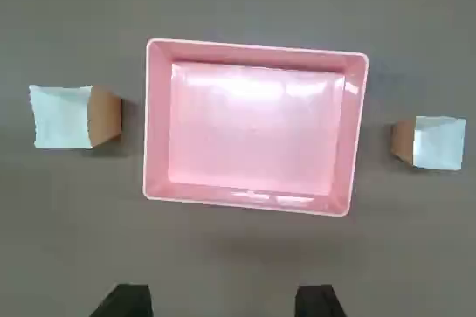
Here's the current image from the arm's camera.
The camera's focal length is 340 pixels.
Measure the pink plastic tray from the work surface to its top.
It stands 8.5 cm high.
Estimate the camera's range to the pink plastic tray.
Roughly 59.9 cm.
